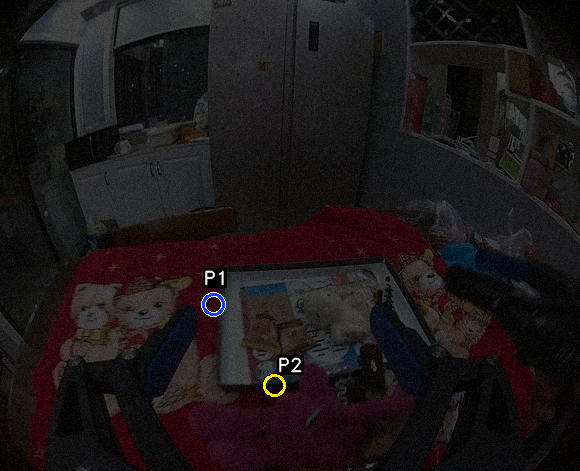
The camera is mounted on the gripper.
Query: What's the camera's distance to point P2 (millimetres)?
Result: 224mm
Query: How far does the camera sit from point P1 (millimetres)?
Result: 355mm
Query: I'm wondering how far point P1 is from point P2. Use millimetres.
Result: 181mm
